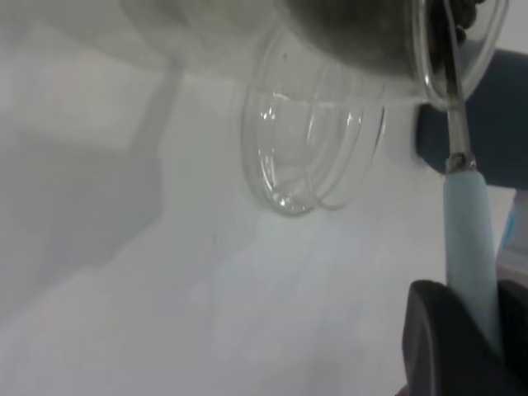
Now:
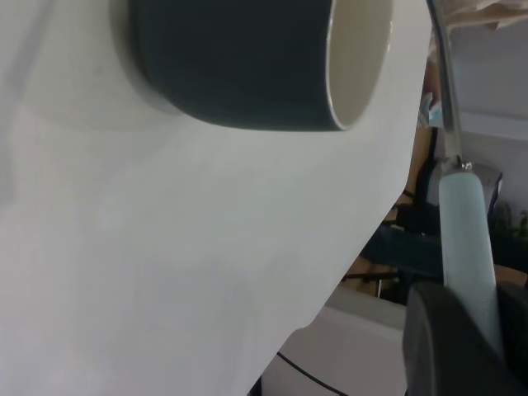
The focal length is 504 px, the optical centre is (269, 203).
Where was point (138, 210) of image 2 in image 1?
[386, 225]
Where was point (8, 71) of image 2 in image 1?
[383, 118]
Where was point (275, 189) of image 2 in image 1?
[432, 251]
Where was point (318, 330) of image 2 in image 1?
out of view
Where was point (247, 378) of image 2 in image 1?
out of view
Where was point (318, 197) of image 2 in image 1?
[445, 274]
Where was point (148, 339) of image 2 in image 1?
[362, 323]
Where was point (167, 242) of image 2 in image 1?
[387, 256]
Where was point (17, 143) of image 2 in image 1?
[372, 158]
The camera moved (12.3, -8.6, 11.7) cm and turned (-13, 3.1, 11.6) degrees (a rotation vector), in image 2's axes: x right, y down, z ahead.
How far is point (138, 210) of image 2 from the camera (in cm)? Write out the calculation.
Match in image 1: (386, 225)
Lens distortion: small
Corrected for the turn = (386, 225) rotated by (13, -3.1, -11.6) degrees = (350, 89)
Disparity in x = 350 - 138 = 212 px
Pixels from centre = 350 - 269 = 81 px
Depth = (focal length · move right - pixels from centre · move ahead) / disparity = (504 · 12.3 - 81 · 11.7) / 212 = (6199.2 - 947.7) / 212 = 5251.5 / 212 = 24.8 cm
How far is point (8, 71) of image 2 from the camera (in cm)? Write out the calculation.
Match in image 1: (383, 118)
Lens distortion: small
Corrected for the turn = (383, 118) rotated by (13, -3.1, -11.6) degrees = (329, -25)
Disparity in x = 329 - 8 = 321 px
Pixels from centre = 329 - 269 = 60 px
Depth = (focal length · move right - pixels from centre · move ahead) / disparity = (504 · 12.3 - 60 · 11.7) / 321 = (6199.2 - 702) / 321 = 5497.2 / 321 = 17.1 cm
